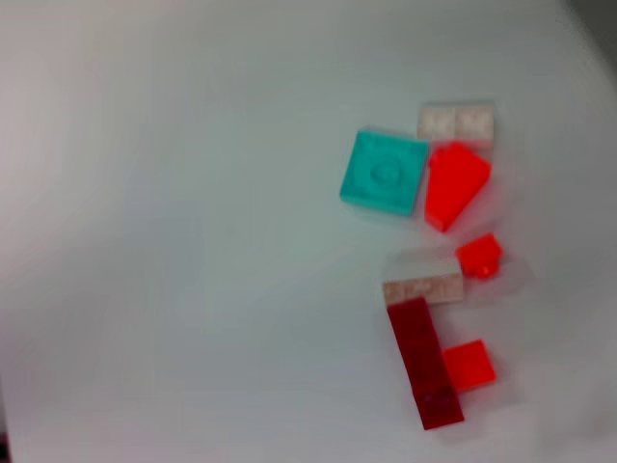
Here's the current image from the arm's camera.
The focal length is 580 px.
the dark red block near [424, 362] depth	0.220m
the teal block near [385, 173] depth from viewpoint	0.247m
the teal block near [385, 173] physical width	0.031m
